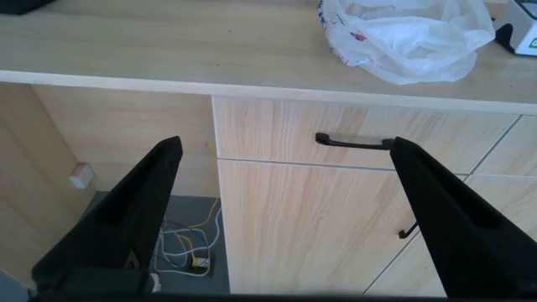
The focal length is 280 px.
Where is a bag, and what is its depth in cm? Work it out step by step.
Pixel: (403, 33)
Edge pixels: (328, 42), (489, 42)
Size in the image = 489 - 328 = 161 px
Actual size ≈ 20.9 cm
Distance = focal length · actual size / size in the image = 280 · 20.9 / 161 = 36.3 cm
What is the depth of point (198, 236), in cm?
118.5
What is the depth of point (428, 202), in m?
0.103
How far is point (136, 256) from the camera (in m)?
0.084
